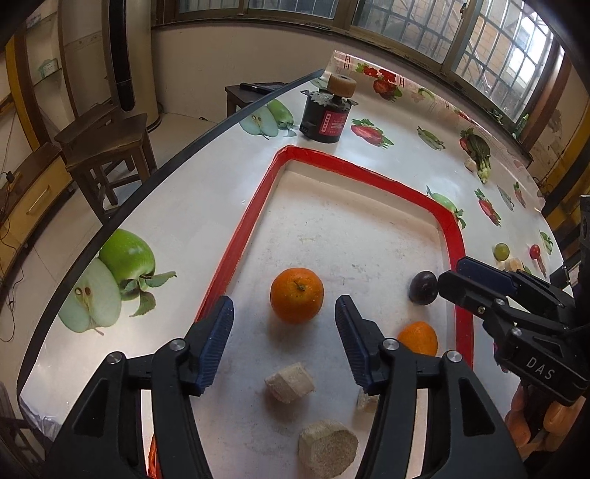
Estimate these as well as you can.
Depth reading at the cork wheel seen at column 342, row 86? 0.212 metres
what is distance between the cork wheel seen at column 342, row 86 and the dark plum seen at column 423, row 287 0.227 metres
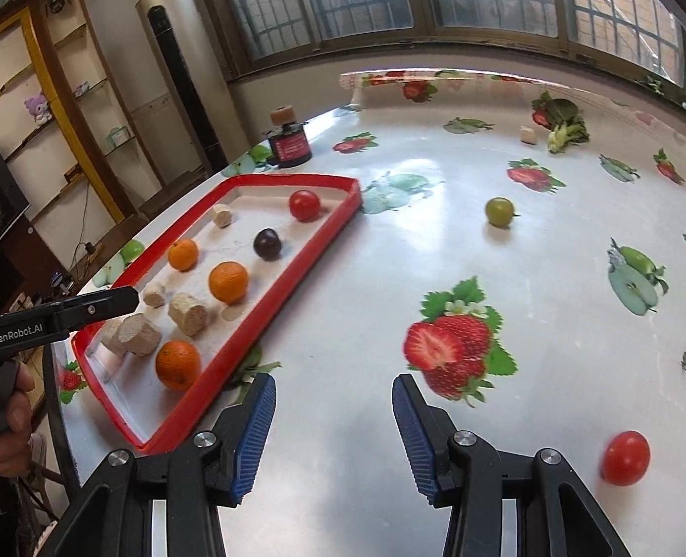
Depth reading at the leafy green vegetable seen at column 564, row 125? 0.343 metres
what is distance between the green round fruit seen at column 500, row 212 and the tray seen at column 275, row 308 0.201 metres
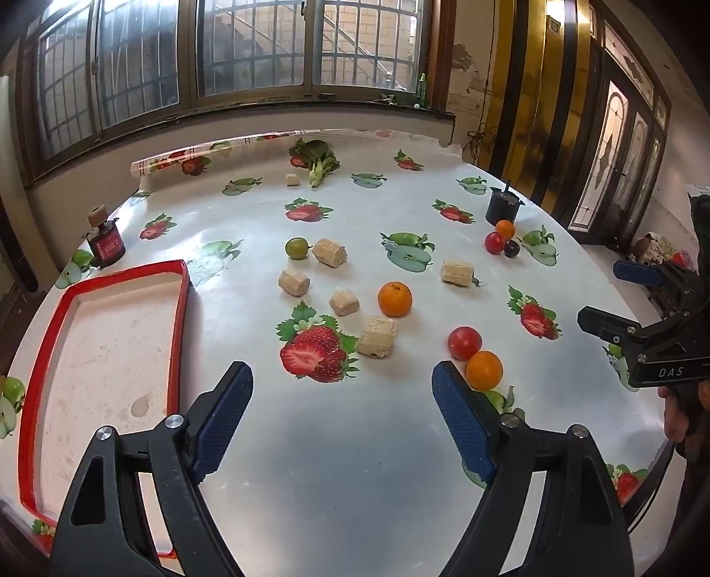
Depth reading at the green fruit seen at column 297, row 247? 0.315 metres
what is distance between the orange seen at column 394, row 298 and the red tomato seen at column 464, row 341 0.077 metres
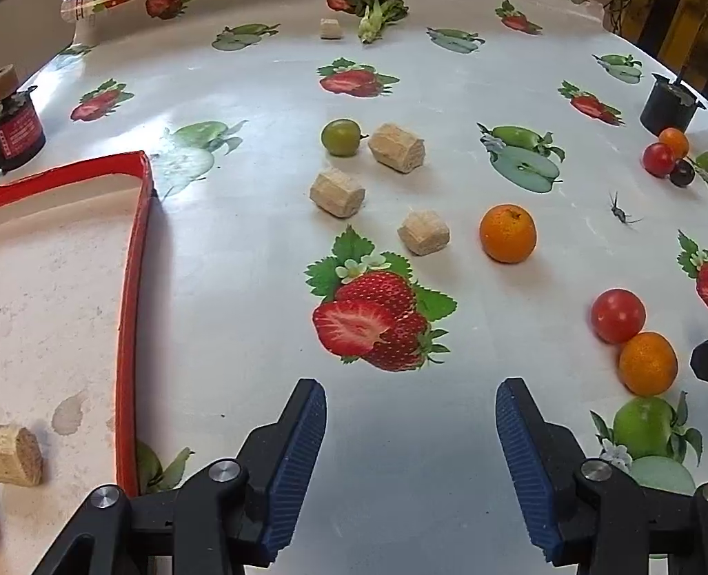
Depth reading at pixel column 81, row 115? 0.340 metres
what is distance between pixel column 129, row 251 and the red tray seen at column 131, row 309 0.031 metres
